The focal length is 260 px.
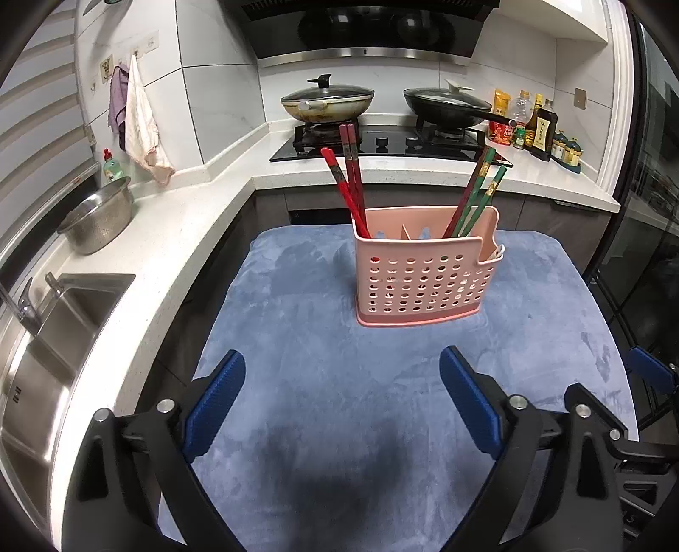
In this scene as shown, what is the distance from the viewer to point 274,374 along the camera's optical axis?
1.013 ft

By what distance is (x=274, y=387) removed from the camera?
0.296 m

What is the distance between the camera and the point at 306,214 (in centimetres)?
73.0

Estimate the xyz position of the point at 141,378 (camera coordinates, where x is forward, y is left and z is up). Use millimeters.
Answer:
(262, 273, -142)

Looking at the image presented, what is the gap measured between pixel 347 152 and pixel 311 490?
35.8 centimetres

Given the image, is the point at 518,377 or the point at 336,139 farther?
the point at 336,139

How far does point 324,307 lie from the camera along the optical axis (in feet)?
1.254

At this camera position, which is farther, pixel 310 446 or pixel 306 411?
pixel 306 411

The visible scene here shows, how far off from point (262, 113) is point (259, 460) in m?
1.239

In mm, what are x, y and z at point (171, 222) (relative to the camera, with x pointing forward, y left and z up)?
(503, 389, 123)

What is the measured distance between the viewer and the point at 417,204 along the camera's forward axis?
681mm

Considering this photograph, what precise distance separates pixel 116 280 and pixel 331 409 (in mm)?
459

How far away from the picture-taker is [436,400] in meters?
0.268

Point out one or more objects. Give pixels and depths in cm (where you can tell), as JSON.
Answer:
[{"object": "blue cloth", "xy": [339, 403], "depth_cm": 27.9}, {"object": "steel colander", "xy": [99, 223]}, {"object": "pink perforated utensil holder", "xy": [425, 275], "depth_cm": 28.2}, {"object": "sink", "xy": [46, 339]}, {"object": "white counter", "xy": [169, 237], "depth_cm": 45.3}]

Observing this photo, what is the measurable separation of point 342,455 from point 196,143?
76.3 centimetres

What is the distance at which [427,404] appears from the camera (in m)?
0.267

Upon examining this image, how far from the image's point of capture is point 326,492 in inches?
7.95

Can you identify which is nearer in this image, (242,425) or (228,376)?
(228,376)
